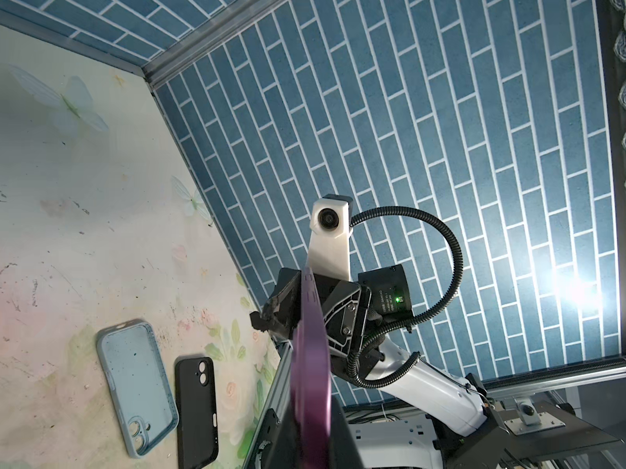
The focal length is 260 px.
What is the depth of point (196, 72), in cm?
59.9
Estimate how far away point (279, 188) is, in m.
0.656
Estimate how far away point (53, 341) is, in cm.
28.6
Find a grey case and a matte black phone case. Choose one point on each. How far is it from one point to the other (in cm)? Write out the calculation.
Grey case: at (127, 344), depth ≈ 35.8 cm
Matte black phone case: at (195, 394), depth ≈ 43.2 cm
Gap across the image ≈ 11.7 cm
Depth gap = 43.2 − 35.8 = 7.4 cm
Straight-line distance = √(gap across the image² + depth gap²) = √(11.7² + 7.4²) = 13.8 cm
